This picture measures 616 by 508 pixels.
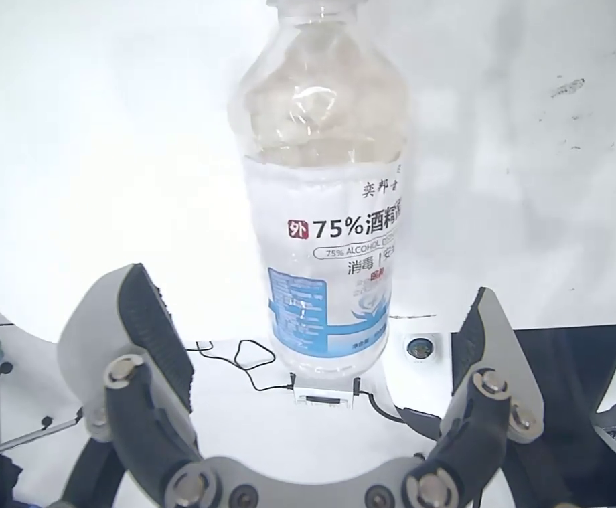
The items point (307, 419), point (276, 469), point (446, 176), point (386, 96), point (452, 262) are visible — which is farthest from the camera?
point (276, 469)

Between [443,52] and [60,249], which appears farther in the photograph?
[60,249]

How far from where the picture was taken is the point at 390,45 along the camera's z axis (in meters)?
0.131

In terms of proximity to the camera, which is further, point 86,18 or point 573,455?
point 573,455

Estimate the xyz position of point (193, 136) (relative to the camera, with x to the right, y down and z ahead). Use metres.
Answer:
(-0.056, -0.058, 0.162)

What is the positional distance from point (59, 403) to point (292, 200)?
2.352m

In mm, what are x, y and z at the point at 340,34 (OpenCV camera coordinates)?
(10, -68, 102)

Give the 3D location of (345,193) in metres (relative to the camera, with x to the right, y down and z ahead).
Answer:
(0.012, -0.020, 0.106)

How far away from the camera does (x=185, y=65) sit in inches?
5.67

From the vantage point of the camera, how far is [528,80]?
0.130 metres

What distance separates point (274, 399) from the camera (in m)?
1.384

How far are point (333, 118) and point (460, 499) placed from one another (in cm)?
10.0

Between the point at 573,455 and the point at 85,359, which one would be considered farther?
the point at 573,455

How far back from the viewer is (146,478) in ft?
0.204

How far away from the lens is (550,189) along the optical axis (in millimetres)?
154

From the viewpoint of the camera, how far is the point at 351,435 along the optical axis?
147.5cm

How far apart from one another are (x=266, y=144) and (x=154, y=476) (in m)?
0.093

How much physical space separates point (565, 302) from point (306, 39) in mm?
210

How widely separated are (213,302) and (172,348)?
0.123m

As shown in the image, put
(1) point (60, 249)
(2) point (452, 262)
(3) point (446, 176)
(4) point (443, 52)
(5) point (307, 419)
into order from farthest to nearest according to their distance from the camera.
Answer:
(5) point (307, 419)
(1) point (60, 249)
(2) point (452, 262)
(3) point (446, 176)
(4) point (443, 52)

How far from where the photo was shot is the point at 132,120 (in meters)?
0.161

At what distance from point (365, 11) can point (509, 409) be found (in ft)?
0.474

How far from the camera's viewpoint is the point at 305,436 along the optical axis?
1.528 meters
